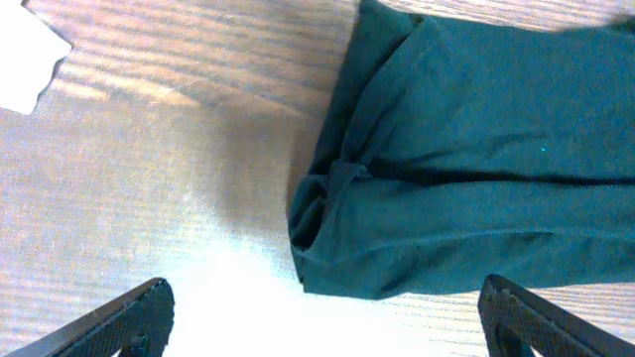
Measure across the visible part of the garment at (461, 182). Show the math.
Physical size ≈ 20.2 cm
Edge pixels: (461, 21), (461, 291)
Size in the image = 291 − 21 = 270 px
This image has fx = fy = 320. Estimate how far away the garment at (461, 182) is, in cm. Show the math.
Depth = focal length × physical size / size in the image = 320 × 20.2 / 270 = 23.9 cm
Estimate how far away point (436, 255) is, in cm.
22.4
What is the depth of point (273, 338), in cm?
21.1
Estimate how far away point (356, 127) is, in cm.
22.4
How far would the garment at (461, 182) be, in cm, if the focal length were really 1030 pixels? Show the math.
Depth = focal length × physical size / size in the image = 1030 × 20.2 / 270 = 77.1 cm
